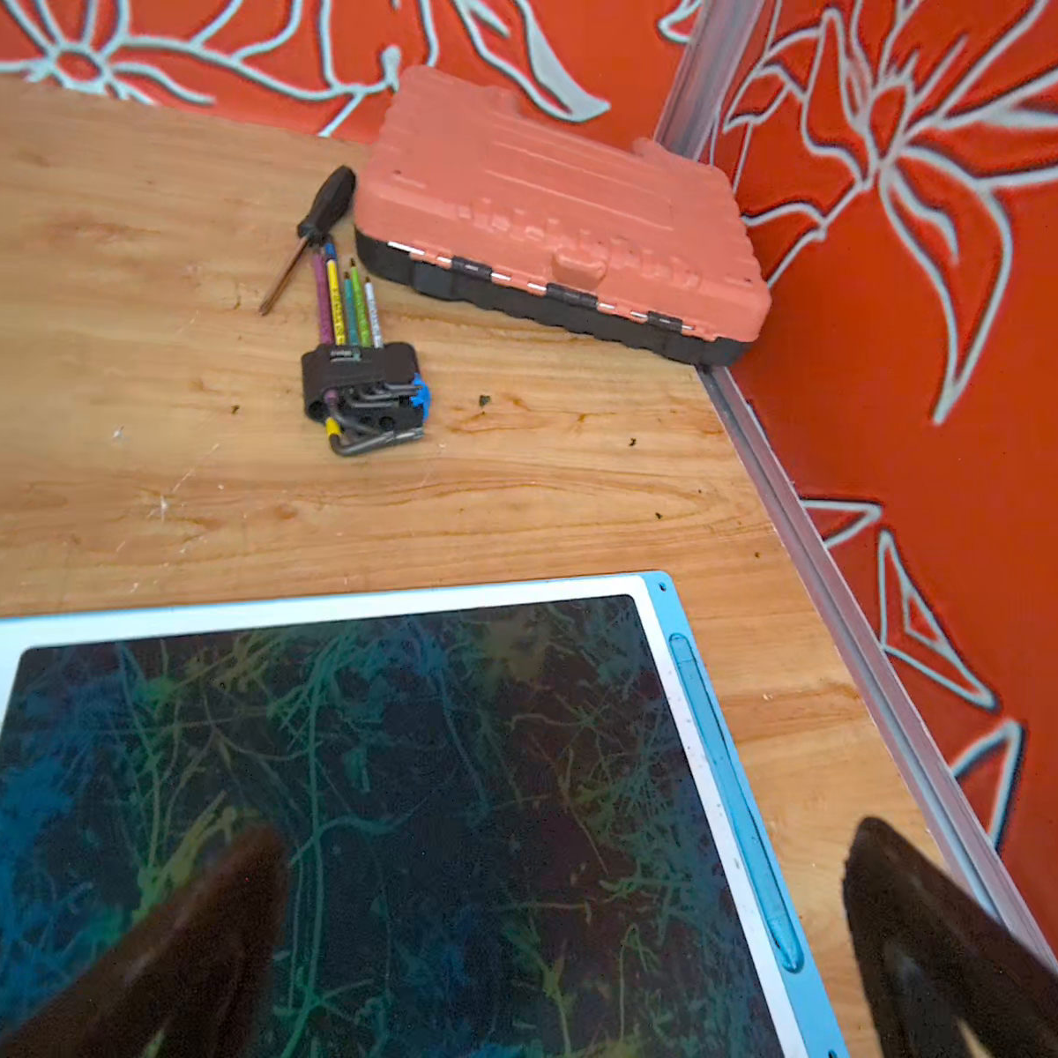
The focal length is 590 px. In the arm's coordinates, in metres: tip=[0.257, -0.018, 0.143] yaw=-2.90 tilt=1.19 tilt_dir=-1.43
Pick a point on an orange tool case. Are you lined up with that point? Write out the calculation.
Orange tool case: at (516, 218)
Spot straight below the gripper: (474, 962)
Error right in the picture ≈ -0.024 m (as if seen from straight overhead; perspective puts the point's pixel right of the landing spot)
Error up in the picture ≈ 0.329 m
Picture right, in the arm's axes = (cos(yaw), sin(yaw)) = (cos(-2.90), sin(-2.90)) = (-0.971, -0.239)
Picture up, in the arm's axes = (-sin(yaw), cos(yaw)) = (0.239, -0.971)
Move = error right · picture right + error up · picture up = -0.024 · (-0.971, -0.239) + 0.329 · (0.239, -0.971) = (0.102, -0.314) m
Goal = tip + move = (0.257, -0.018) + (0.102, -0.314) = (0.359, -0.332) m
Length of the move = √(0.102² + (-0.314)²) = 0.330 m
Lined up (within 0.02 m)? 0.330 ≥ 0.02, so no
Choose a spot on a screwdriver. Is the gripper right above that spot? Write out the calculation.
Screwdriver: at (333, 196)
Spot straight below the gripper: (474, 962)
Error right in the picture ≈ -0.140 m
Error up in the picture ≈ 0.372 m
Picture right, in the arm's axes = (cos(yaw), sin(yaw)) = (cos(-2.90), sin(-2.90)) = (-0.971, -0.239)
Picture up, in the arm's axes = (-sin(yaw), cos(yaw)) = (0.239, -0.971)
Move = error right · picture right + error up · picture up = -0.140 · (-0.971, -0.239) + 0.372 · (0.239, -0.971) = (0.225, -0.328) m
Goal = tip + move = (0.257, -0.018) + (0.225, -0.328) = (0.482, -0.346) m
Length of the move = √(0.225² + (-0.328)²) = 0.398 m
Lined up (within 0.02 m)? 0.398 ≥ 0.02, so no
